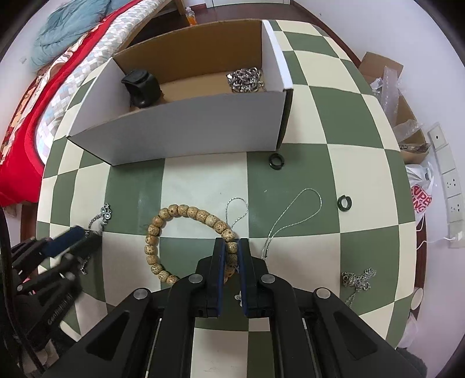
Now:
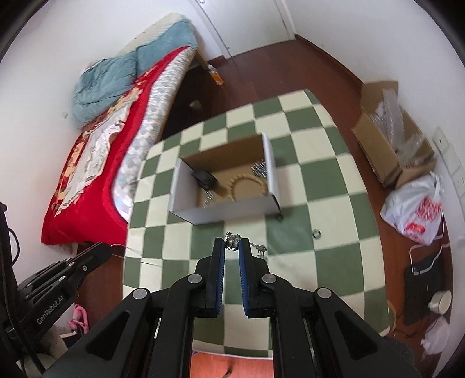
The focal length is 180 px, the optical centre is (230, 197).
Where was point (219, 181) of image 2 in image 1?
[167, 96]
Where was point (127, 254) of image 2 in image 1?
[38, 218]
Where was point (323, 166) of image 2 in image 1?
[346, 99]
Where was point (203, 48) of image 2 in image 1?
out of view
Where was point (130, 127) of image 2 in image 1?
[77, 55]
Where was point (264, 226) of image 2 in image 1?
[245, 173]
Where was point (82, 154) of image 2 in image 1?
[30, 99]
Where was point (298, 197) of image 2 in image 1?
[311, 135]
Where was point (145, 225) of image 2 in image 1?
[58, 172]
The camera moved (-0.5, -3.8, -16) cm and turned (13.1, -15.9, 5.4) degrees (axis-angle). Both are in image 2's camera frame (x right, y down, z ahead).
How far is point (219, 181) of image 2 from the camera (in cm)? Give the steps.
Same point in image 1: (167, 96)
Lens distortion: too large to triangulate
Depth by eye ~ 37.9 cm
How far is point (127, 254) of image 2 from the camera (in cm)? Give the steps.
Same point in image 1: (38, 218)
Lens distortion: too large to triangulate
Depth by eye ~ 41.2 cm
